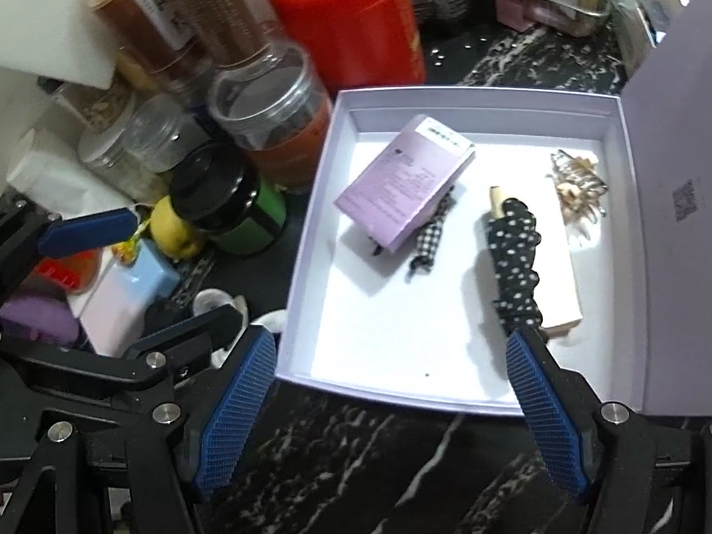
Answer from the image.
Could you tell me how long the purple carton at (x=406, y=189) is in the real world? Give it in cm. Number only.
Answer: 9.0
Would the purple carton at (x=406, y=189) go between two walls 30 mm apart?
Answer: no
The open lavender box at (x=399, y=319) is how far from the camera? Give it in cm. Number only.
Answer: 27.9
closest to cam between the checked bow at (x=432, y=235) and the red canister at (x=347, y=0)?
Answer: red canister
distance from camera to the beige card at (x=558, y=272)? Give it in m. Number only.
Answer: 0.233
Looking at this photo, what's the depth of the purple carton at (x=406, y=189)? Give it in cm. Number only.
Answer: 25.5
